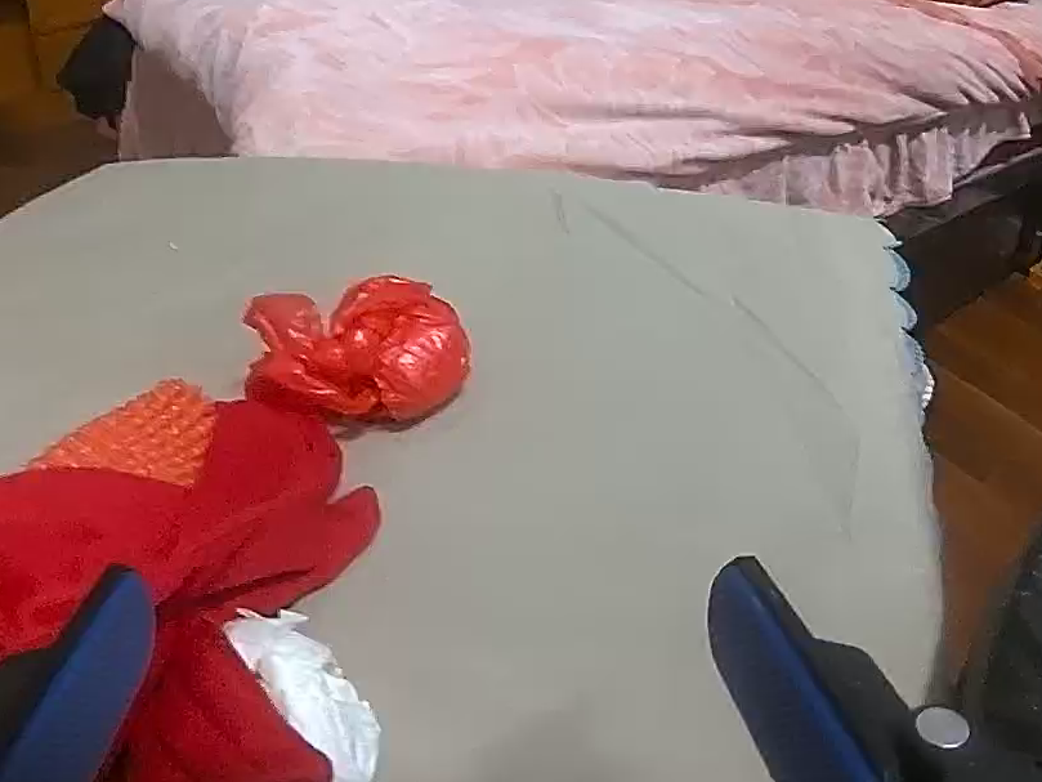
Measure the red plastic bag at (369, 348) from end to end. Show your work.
Physical size: about 7.3 cm
Opposite edges: (267, 348), (469, 348)
Size in the image = 469 - 267 = 202 px
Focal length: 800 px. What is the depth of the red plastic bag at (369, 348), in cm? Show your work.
Distance from the camera = focal length * physical size / size in the image = 800 * 7.3 / 202 = 28.9 cm
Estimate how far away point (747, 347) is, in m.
0.31
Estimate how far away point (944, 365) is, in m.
1.10
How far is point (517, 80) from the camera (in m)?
0.71
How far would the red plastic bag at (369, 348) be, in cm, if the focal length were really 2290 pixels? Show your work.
Distance from the camera = focal length * physical size / size in the image = 2290 * 7.3 / 202 = 82.8 cm
